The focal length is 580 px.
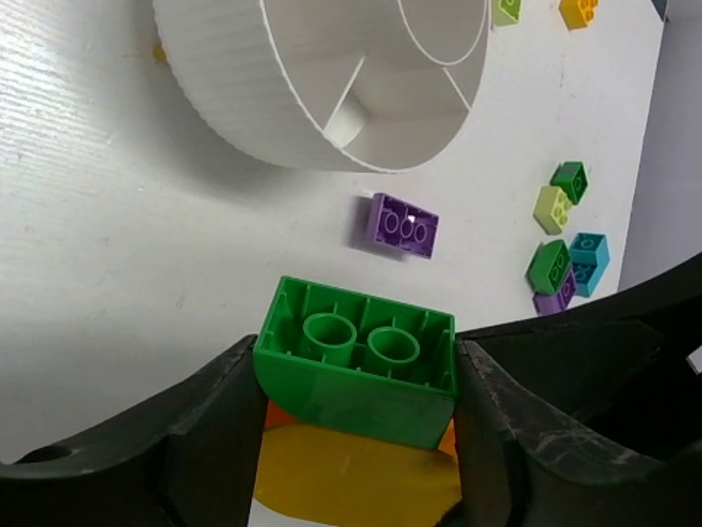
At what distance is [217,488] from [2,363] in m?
0.188

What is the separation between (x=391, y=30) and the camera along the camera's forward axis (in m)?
0.219

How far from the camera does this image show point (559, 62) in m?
0.560

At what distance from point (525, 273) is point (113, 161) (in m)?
0.412

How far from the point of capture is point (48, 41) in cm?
23.9

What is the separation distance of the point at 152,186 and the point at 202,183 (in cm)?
2.7

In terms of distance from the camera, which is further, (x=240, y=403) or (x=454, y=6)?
(x=454, y=6)

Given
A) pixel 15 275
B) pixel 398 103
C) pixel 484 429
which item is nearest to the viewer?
pixel 484 429

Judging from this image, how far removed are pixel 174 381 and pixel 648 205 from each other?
2.430 ft

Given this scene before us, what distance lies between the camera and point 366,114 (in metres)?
0.333

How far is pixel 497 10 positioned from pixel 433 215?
0.567 feet

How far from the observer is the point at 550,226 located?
56.6 cm

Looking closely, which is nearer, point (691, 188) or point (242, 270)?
point (242, 270)

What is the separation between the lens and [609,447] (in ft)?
0.248

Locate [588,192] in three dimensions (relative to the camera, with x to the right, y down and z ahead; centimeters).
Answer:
(27.5, -8.2, 65.3)

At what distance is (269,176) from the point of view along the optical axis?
325 mm

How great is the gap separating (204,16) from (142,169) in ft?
0.273

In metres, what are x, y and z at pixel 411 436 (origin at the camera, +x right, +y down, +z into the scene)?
(0.015, 0.042, 0.137)

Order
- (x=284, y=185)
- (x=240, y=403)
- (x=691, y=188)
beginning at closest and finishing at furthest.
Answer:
(x=240, y=403), (x=284, y=185), (x=691, y=188)

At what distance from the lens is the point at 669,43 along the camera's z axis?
0.823 metres

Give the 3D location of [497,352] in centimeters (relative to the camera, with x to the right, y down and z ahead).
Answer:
(4.7, 2.8, 18.1)

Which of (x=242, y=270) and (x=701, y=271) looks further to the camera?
(x=242, y=270)

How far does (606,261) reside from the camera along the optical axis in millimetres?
632
